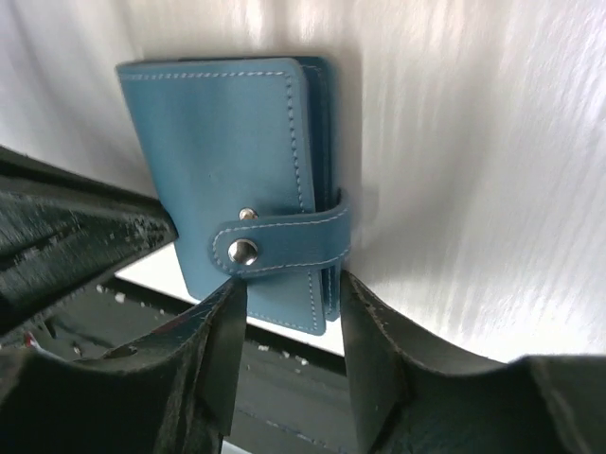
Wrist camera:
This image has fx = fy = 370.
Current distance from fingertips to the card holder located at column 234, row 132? 0.063 meters.
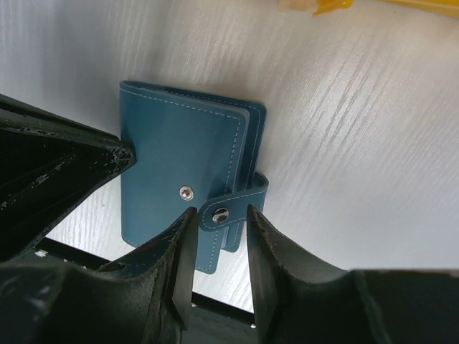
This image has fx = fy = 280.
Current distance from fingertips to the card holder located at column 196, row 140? 0.040 meters.
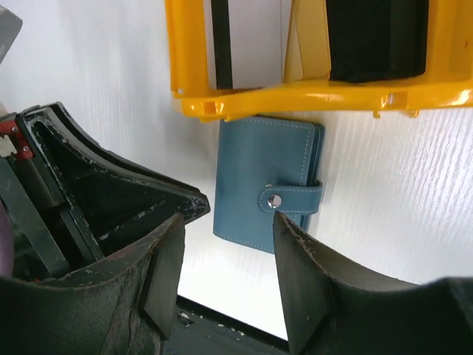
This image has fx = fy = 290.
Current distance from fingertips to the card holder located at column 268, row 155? 0.079 meters.
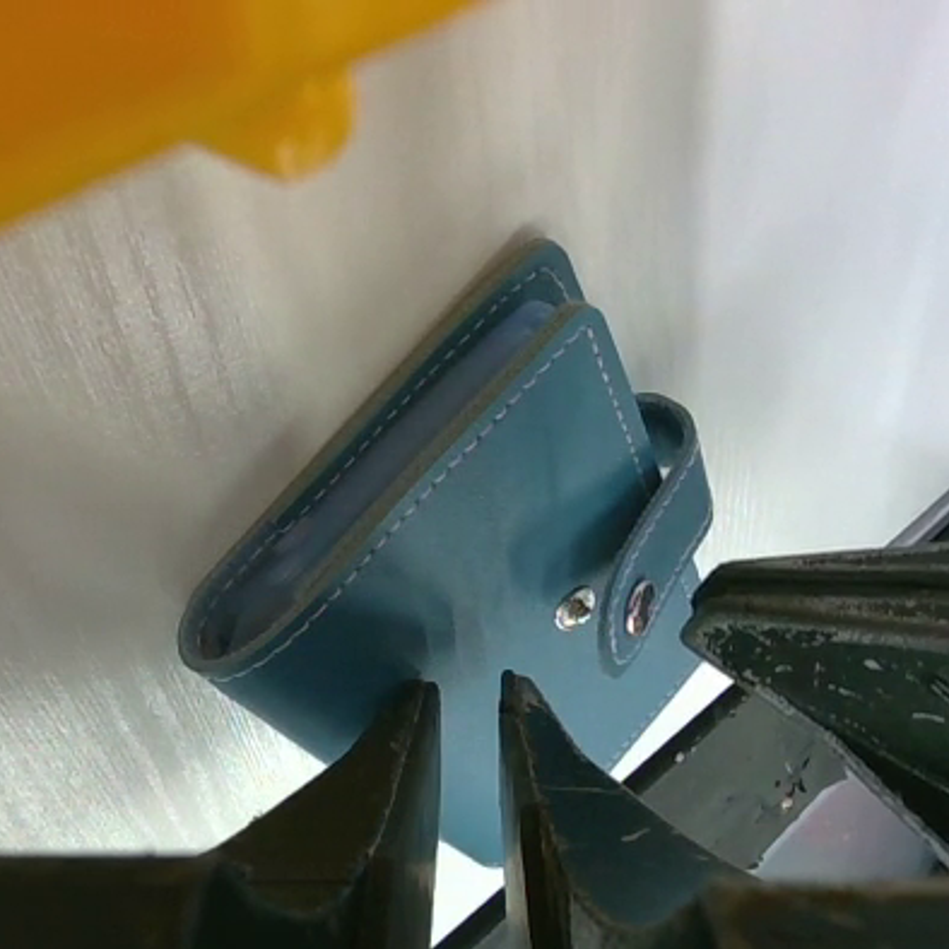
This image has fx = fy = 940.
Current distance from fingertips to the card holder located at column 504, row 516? 0.031 meters.
